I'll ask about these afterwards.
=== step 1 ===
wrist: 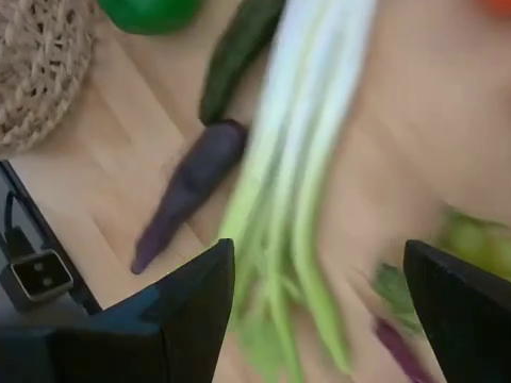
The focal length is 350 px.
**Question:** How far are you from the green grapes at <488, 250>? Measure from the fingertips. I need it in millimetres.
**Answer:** About 131mm.

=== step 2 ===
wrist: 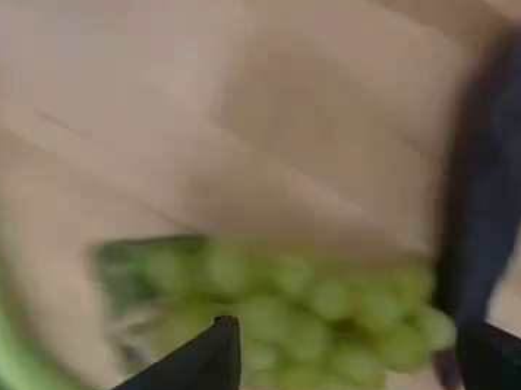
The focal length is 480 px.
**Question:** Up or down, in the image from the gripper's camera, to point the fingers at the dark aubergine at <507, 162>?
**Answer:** Up.

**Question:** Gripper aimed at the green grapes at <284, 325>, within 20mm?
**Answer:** No.

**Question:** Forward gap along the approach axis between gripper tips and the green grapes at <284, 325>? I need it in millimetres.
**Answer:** About 61mm.

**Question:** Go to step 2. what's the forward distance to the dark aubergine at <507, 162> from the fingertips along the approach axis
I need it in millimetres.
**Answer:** About 79mm.

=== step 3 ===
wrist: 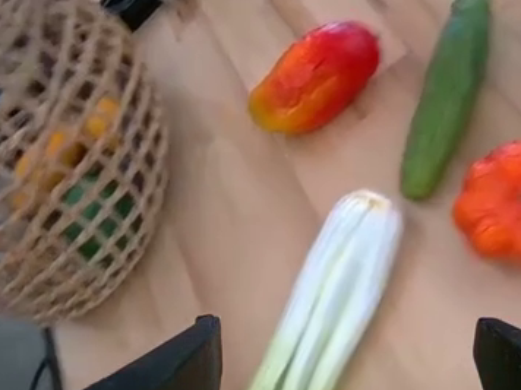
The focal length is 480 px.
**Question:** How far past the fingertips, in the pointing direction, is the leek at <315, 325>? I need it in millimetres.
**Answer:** About 194mm.

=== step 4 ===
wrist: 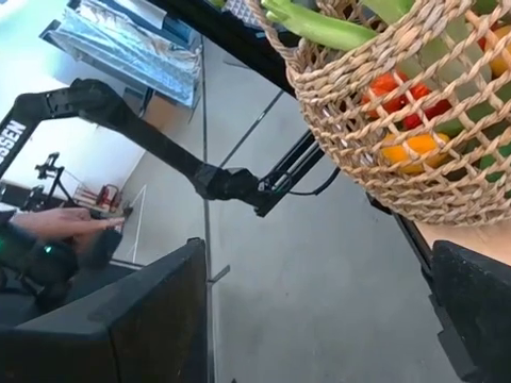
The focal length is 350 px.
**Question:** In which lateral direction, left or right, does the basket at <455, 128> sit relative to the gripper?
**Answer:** Right.

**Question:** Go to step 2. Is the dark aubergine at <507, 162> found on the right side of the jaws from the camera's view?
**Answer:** Yes.

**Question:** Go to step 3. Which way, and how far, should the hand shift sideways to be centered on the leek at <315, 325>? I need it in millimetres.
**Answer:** Left: 7mm.

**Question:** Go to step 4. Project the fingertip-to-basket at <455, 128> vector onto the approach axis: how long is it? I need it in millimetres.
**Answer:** About 198mm.

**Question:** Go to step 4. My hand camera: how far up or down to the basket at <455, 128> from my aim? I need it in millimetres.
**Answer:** Up: 6mm.

